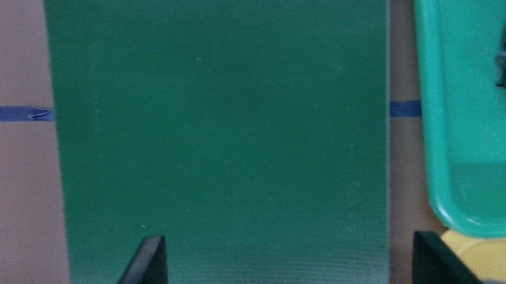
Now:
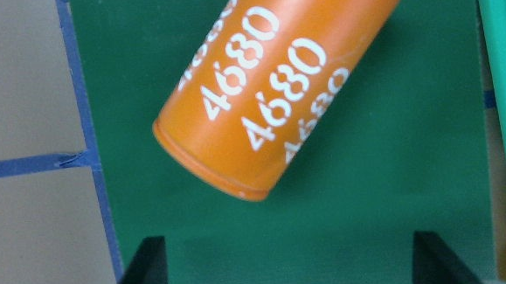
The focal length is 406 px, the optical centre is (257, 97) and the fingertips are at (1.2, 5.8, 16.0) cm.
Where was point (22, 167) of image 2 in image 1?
out of view
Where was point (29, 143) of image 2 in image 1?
[8, 94]
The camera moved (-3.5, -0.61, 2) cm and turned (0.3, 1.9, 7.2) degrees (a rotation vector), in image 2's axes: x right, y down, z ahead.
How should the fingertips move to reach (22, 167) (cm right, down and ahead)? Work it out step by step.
Same point in image 1: out of view, so can't triangulate
Depth ≈ 23.1 cm
Right of the camera = (x − centre x) × depth / focal length = (22 − 257) × 23.1 / 406 = -13.4 cm
Down from the camera = (y − centre y) × depth / focal length = (167 − 97) × 23.1 / 406 = 4.0 cm
From the fingertips = (right, down, depth) − fingertips = (-13.4, 4.0, 23.1) − (1.2, 5.8, 16.0) = (-14.6, -1.8, 7.1) cm
Between the fingers? no
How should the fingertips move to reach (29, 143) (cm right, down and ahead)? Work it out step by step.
Same point in image 1: (8, 94)
Lens distortion: small
Corrected for the turn = (8, 94) rotated by (-0.3, -1.9, -7.2) degrees = (-9, 129)
Disparity in x = -9 − 29 = -38 px
Pixels from centre = -9 − 257 = -266 px
Depth = (focal length × move right − pixels from centre × move ahead) / disparity = (406 × (-3.5) − (-266) × 2) / (-38) = (-1421 − (-532)) / (-38) = -889 / (-38) = 23.4 cm
Right of the camera = (x − centre x) × depth / focal length = (29 − 257) × 23.4 / 406 = -13.1 cm
Down from the camera = (y − centre y) × depth / focal length = (143 − 97) × 23.4 / 406 = 2.7 cm
From the fingertips = (right, down, depth) − fingertips = (-13.1, 2.7, 23.4) − (1.2, 5.8, 16.0) = (-14.3, -3.1, 7.4) cm
Between the fingers? no
